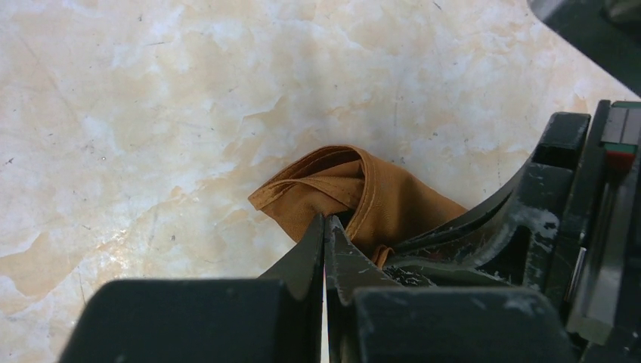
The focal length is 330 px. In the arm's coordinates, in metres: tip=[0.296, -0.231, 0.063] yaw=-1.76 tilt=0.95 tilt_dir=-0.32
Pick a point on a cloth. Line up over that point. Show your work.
Cloth: at (343, 183)
Where the gripper would land: (311, 219)
Offset right in the picture ≈ 0.013 m
Offset up in the picture ≈ 0.020 m
Picture right, in the arm's axes = (cos(yaw), sin(yaw)) = (cos(-1.76), sin(-1.76)) = (-0.188, -0.982)
Picture up, in the arm's axes = (-sin(yaw), cos(yaw)) = (0.982, -0.188)
Move = offset right × picture right + offset up × picture up = 0.013 × (-0.188, -0.982) + 0.020 × (0.982, -0.188) = (0.017, -0.017) m
Goal = tip + move = (0.296, -0.231) + (0.017, -0.017) = (0.313, -0.248) m
Distance to move = √(0.017² + (-0.017)²) = 0.024 m
Lined up to begin with (within 0.02 m)? 0.024 ≥ 0.02, so no
